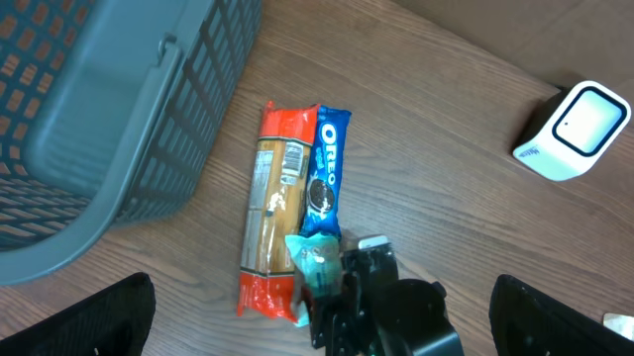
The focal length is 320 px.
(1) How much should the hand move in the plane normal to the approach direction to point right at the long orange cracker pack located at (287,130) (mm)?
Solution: 42 mm left / 62 mm down
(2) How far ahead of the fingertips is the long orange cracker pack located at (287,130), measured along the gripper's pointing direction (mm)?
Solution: 355 mm
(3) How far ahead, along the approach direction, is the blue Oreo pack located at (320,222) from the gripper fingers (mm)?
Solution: 299 mm
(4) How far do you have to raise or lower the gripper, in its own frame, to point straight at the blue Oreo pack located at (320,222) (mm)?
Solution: 175 mm down
